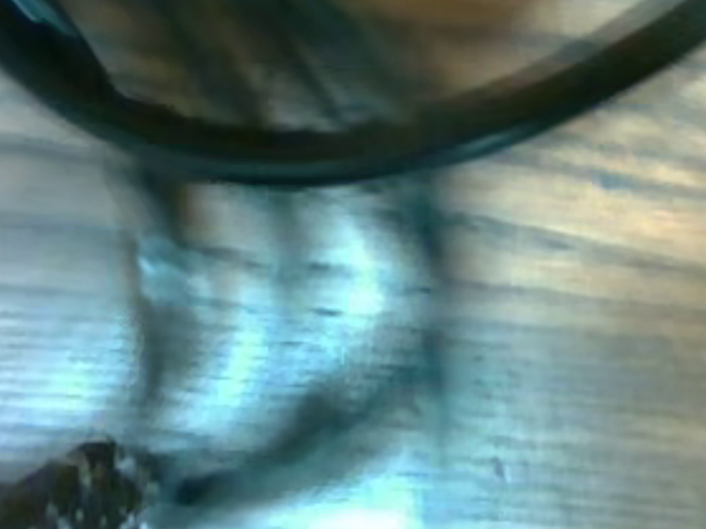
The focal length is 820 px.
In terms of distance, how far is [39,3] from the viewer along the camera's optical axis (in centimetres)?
9.1

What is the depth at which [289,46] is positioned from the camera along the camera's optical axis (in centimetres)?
9.2

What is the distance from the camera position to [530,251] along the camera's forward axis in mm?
103

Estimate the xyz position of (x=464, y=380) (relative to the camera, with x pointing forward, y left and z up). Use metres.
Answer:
(0.113, -0.016, -0.016)

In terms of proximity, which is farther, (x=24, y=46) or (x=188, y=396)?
(x=188, y=396)

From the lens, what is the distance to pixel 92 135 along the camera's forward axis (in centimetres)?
9.8

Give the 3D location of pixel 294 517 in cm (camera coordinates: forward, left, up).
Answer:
(12.5, 0.8, -3.6)

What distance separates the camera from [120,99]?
9.6cm

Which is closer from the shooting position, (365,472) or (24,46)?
(24,46)

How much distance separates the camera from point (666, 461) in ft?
0.389

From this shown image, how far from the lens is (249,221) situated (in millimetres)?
103

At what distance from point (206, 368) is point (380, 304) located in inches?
0.96

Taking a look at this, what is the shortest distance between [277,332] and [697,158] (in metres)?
0.058

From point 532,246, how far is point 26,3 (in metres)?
0.063

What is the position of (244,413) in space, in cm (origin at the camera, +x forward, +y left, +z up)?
(11.6, 1.4, -2.0)

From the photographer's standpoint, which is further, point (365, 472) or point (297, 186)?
point (365, 472)

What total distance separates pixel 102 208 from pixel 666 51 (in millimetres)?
69

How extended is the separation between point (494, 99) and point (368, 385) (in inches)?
1.69

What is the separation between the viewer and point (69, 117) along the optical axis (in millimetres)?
97

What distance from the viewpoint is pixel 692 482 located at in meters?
0.120

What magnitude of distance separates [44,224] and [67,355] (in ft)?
0.061
